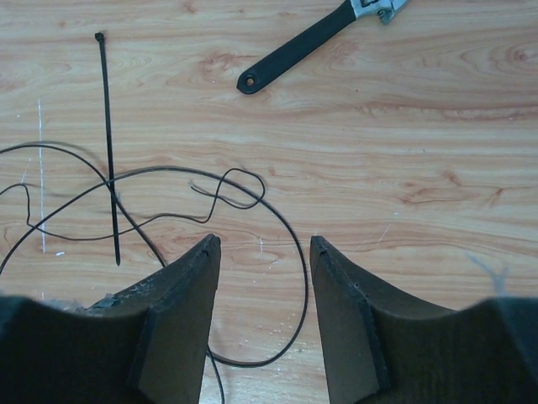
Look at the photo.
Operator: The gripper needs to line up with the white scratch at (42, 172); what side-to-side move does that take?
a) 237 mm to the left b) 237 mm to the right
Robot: a
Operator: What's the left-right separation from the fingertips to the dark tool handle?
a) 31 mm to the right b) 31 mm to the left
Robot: a
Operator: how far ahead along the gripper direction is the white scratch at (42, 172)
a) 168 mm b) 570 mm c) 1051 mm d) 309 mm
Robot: a
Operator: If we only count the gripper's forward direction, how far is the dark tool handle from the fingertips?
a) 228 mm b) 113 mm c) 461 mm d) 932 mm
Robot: a
